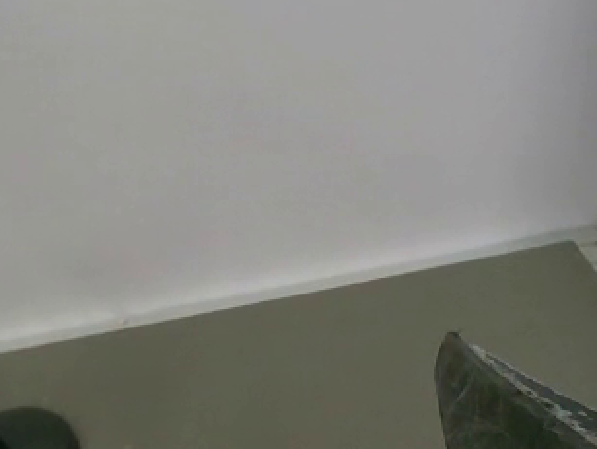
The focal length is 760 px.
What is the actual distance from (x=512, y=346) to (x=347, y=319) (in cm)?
13.7

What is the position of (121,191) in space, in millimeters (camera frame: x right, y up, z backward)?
(-155, 29, -657)

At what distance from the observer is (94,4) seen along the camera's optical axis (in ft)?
1.879

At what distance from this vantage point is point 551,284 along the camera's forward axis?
66.1 cm

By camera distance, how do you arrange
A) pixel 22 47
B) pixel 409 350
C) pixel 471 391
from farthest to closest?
pixel 409 350 > pixel 22 47 > pixel 471 391

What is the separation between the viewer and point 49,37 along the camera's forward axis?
58.0 centimetres

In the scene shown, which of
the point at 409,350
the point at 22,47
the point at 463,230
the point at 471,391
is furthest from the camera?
the point at 463,230

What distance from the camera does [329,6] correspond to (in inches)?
23.59

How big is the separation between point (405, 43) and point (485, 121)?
10.3cm

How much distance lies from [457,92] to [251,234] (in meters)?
0.216

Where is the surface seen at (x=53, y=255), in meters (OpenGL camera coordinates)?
(-0.225, -0.029, -0.682)

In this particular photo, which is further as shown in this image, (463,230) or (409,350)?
(463,230)

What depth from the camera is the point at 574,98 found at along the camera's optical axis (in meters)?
0.668

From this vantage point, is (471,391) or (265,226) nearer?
(471,391)

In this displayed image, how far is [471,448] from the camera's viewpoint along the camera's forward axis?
13.1 centimetres

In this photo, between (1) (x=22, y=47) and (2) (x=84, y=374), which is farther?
(2) (x=84, y=374)

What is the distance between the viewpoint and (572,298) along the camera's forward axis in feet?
2.112

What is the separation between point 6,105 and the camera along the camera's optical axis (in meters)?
0.603

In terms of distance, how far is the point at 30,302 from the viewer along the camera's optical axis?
70.4cm

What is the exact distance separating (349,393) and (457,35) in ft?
0.971

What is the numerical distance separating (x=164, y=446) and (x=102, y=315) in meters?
0.191

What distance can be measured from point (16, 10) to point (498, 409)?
54.4 centimetres

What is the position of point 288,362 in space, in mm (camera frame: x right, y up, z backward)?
(-9, -114, -629)
